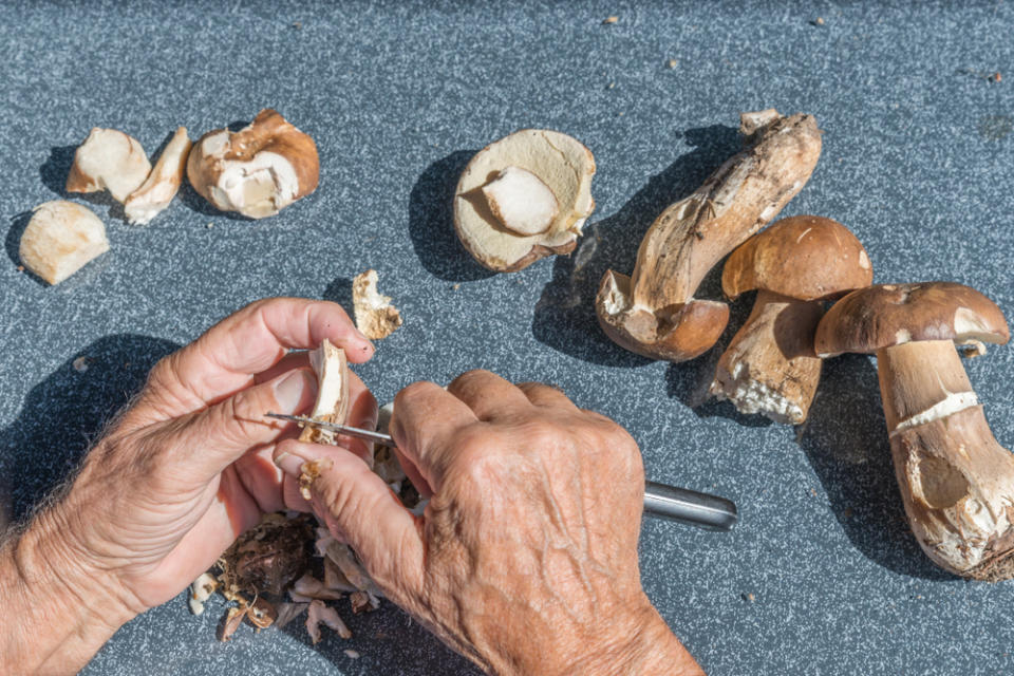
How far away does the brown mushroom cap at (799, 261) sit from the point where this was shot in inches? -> 16.0 inches.
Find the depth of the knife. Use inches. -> 15.9 inches.
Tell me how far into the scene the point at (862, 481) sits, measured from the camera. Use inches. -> 17.6 inches.
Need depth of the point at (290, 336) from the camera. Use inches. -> 15.4 inches.
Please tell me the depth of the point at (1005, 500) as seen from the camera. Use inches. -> 15.7 inches.
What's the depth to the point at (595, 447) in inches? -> 13.8 inches.
